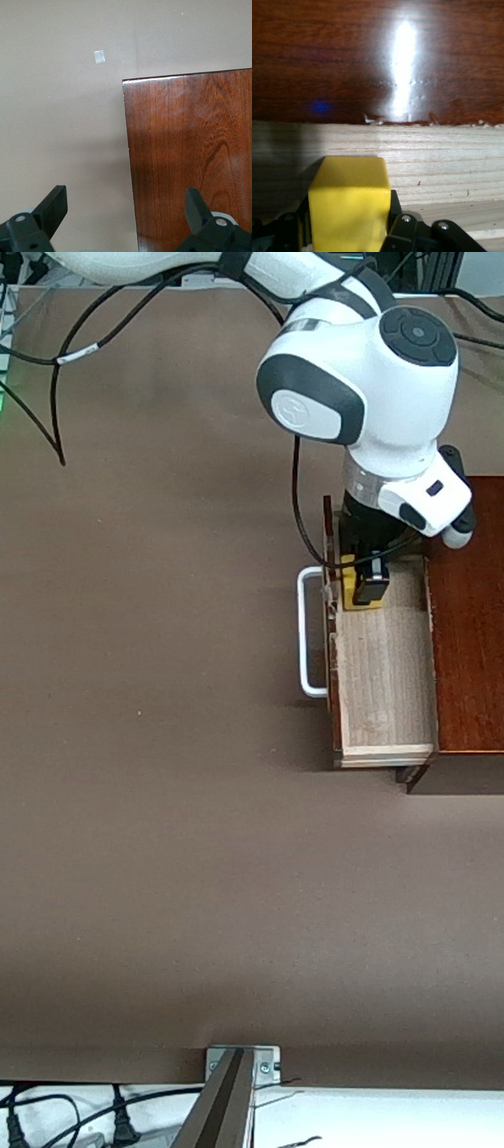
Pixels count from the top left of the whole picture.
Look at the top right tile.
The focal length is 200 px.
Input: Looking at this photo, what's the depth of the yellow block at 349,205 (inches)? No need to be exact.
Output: about 5 in
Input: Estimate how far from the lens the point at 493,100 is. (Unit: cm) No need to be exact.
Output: about 10 cm
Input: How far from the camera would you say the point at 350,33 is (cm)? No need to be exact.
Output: about 8 cm
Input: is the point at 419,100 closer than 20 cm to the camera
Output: yes
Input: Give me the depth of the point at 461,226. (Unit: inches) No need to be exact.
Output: about 7 in
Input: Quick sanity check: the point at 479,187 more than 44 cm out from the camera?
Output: no
